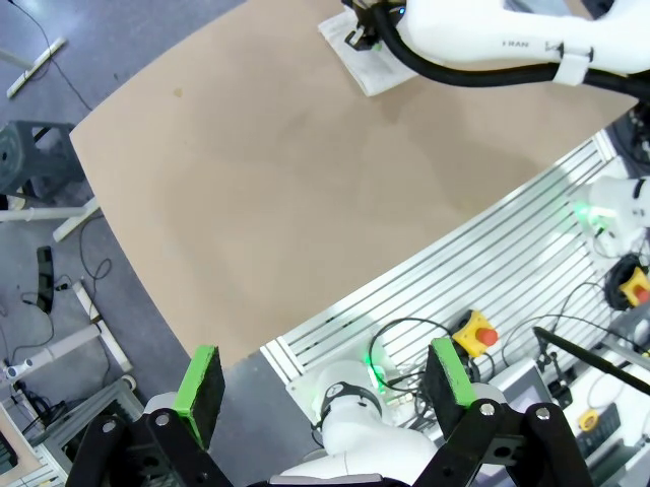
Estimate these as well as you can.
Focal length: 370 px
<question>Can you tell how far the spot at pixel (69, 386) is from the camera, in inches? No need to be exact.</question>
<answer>The spot at pixel (69, 386) sits 65 in from the camera.</answer>
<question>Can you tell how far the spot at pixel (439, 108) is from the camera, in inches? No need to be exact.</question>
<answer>The spot at pixel (439, 108) sits 25 in from the camera.</answer>
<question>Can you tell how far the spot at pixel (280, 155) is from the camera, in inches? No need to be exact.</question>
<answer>The spot at pixel (280, 155) sits 25 in from the camera.</answer>
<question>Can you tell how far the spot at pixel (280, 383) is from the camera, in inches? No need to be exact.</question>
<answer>The spot at pixel (280, 383) sits 64 in from the camera.</answer>
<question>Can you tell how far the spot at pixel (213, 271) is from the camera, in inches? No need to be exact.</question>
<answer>The spot at pixel (213, 271) sits 26 in from the camera.</answer>
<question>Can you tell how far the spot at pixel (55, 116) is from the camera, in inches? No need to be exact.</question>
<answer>The spot at pixel (55, 116) sits 59 in from the camera.</answer>
